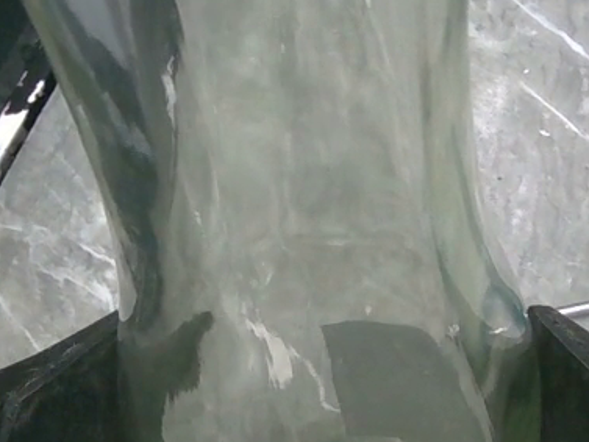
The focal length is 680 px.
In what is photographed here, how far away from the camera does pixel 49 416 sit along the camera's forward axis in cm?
10.2

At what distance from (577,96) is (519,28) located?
40mm

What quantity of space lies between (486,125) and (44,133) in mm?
192

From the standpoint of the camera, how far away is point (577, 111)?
287 mm

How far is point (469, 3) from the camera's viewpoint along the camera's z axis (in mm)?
301

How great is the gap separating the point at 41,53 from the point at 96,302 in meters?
0.114

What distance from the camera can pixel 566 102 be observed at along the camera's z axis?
0.945 feet

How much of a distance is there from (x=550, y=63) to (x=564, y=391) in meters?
0.216

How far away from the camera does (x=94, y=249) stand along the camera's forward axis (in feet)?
0.968

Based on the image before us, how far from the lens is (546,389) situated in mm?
124

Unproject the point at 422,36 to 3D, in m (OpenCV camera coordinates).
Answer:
(0.058, -0.083, 0.304)

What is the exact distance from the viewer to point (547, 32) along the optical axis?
295 millimetres

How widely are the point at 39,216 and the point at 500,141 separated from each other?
20.0 centimetres

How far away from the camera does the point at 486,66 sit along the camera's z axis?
0.295 metres

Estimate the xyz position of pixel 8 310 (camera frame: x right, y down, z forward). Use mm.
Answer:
(-117, 37, 293)

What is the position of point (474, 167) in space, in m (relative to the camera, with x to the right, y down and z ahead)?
(0.078, -0.023, 0.288)

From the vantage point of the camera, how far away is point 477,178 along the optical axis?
0.286m
